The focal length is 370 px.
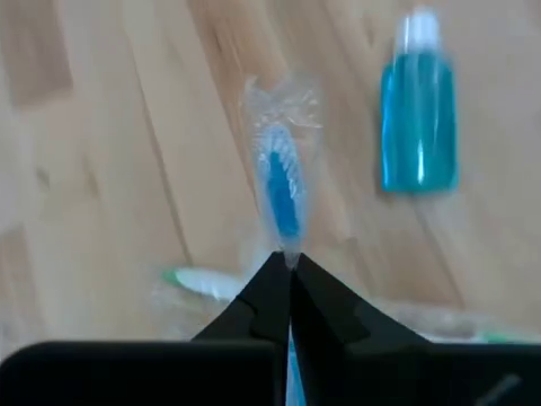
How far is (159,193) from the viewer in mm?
209

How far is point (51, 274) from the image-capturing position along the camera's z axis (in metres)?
0.207

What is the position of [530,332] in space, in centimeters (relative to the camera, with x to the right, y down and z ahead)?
(12.0, 6.0, 17.3)

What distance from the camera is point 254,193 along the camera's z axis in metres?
0.202

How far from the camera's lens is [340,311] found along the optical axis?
0.226 ft

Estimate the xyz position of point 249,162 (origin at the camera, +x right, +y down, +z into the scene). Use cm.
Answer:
(-1.2, -2.2, 20.6)

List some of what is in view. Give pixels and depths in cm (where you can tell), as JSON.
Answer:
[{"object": "bench", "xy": [63, 169], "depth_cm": 22.0}, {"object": "wrapped blue toothbrush", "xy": [282, 186]}, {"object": "small blue mouthwash bottle", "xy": [419, 122], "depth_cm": 17.9}]

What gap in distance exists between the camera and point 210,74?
8.66 inches

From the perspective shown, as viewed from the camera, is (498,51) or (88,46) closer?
(498,51)

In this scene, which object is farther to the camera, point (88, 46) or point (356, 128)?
point (88, 46)

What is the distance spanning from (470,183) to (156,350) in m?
0.193

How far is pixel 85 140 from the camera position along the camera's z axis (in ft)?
0.729

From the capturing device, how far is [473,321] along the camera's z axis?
0.176 meters

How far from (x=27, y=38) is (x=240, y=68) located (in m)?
0.155

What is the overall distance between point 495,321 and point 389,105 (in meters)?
0.116

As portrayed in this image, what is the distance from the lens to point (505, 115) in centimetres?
19.4

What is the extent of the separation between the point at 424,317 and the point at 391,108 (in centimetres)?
10.4
